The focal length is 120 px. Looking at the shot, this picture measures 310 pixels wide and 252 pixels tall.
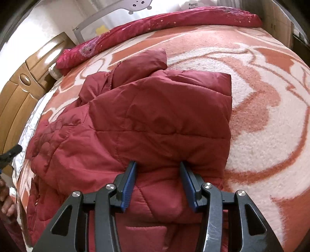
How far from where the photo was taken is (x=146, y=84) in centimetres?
12.3

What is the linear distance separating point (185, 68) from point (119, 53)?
0.423 m

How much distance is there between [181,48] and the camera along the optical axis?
1.018 feet

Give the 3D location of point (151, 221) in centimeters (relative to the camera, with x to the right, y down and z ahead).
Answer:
(-0.6, 8.3, 8.9)

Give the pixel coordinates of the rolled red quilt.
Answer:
[174,21]

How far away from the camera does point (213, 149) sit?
0.102m

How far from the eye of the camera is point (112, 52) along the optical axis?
1.826ft

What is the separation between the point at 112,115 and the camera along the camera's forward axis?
0.455ft

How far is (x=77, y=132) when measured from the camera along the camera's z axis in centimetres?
14.0

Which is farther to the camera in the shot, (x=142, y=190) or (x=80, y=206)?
(x=142, y=190)

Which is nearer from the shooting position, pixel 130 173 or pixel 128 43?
pixel 130 173

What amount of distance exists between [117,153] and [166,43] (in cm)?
45.1

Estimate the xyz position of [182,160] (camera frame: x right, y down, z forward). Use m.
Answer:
(0.024, 0.026, 0.111)

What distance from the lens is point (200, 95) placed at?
0.333 feet

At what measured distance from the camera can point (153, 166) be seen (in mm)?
117

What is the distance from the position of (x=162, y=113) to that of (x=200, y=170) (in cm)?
6.6

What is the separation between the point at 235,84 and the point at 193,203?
22.4cm

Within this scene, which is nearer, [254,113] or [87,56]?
[254,113]
